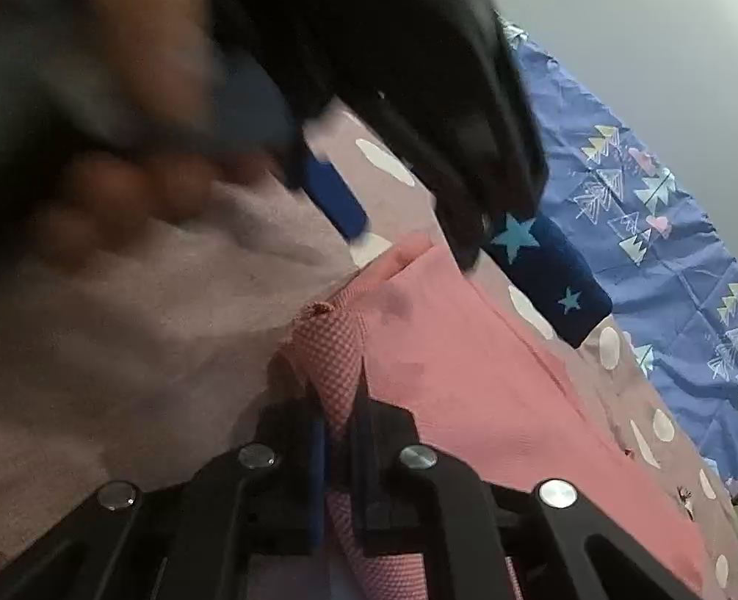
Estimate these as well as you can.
Question: Figure out whether pixel 470,360 or pixel 673,283 is nearer the camera.
(A) pixel 673,283 (B) pixel 470,360
Answer: (B) pixel 470,360

Question: Is pixel 406,460 nearer to the camera than pixel 472,378, or the other way round?
(A) pixel 406,460 (B) pixel 472,378
Answer: (A) pixel 406,460

Question: Looking from the camera, how much further away is pixel 554,173 than pixel 466,393?
(A) 80.1 cm (B) 47.7 cm
Answer: (A) 80.1 cm

Question: Camera distance of pixel 337,574?
(A) 3.2 cm (B) 6.3 cm (C) 12.3 cm (D) 24.1 cm
Answer: (C) 12.3 cm

Question: Kindly provide the distance between pixel 673,283 and pixel 472,378.
(A) 186.1 cm (B) 104.1 cm
Answer: (B) 104.1 cm

